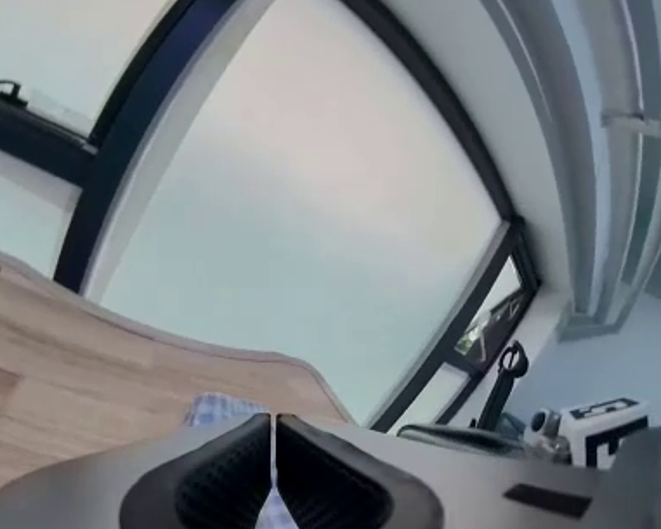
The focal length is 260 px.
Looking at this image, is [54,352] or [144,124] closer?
[54,352]

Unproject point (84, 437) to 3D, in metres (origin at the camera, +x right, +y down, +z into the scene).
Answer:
(-0.202, 0.148, 0.131)

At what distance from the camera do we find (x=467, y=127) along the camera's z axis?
1.05 m

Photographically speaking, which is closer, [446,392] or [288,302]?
[288,302]

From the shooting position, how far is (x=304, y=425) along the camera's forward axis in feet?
0.31

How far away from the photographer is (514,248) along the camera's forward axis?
162.6cm

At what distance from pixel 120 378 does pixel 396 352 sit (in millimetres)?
1358

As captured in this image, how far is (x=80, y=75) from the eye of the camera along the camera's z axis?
42.6 cm

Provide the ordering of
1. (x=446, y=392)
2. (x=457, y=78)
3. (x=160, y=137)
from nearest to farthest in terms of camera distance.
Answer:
(x=160, y=137) < (x=457, y=78) < (x=446, y=392)

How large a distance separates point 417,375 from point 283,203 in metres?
1.25

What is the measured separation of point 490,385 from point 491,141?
6.090 feet

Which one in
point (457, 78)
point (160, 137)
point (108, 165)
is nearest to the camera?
point (108, 165)

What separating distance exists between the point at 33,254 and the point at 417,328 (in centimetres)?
162.6

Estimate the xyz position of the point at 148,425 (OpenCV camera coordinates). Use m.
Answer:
(-0.176, 0.163, 0.191)

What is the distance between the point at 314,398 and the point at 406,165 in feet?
2.98

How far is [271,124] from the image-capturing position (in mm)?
711

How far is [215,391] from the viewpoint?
1.016 ft

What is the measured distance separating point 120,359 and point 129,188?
528 millimetres

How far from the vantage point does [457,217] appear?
4.212ft

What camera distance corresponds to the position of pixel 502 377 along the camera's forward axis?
1187 millimetres

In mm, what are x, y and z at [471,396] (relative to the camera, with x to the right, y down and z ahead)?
(1231, 1074, 2016)

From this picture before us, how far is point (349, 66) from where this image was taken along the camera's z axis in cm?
77.4

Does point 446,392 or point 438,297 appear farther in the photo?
point 446,392
